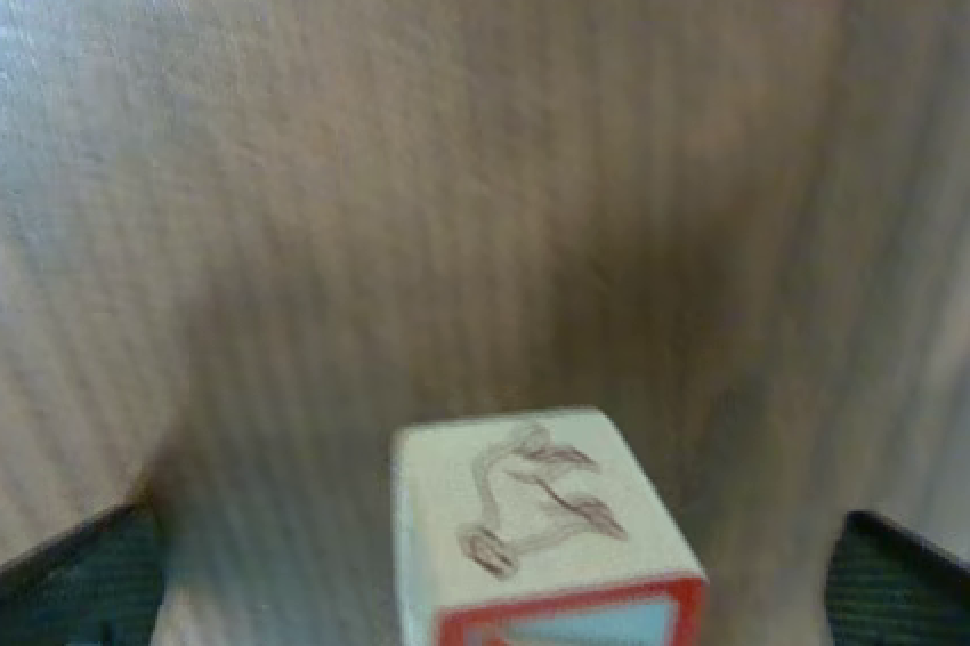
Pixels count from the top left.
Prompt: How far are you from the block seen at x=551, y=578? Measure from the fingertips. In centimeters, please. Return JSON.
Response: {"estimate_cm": 2.0}

